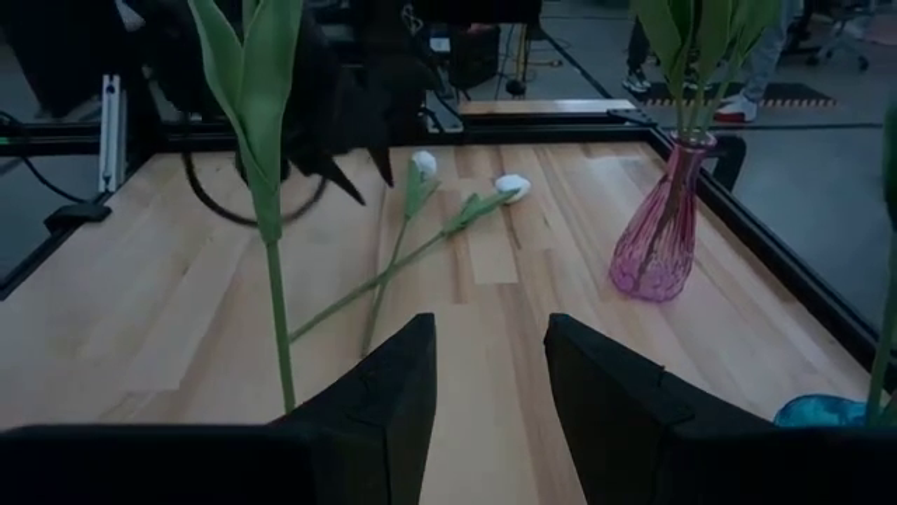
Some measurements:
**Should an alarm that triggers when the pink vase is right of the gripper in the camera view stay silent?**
no

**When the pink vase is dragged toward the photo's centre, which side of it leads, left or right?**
left

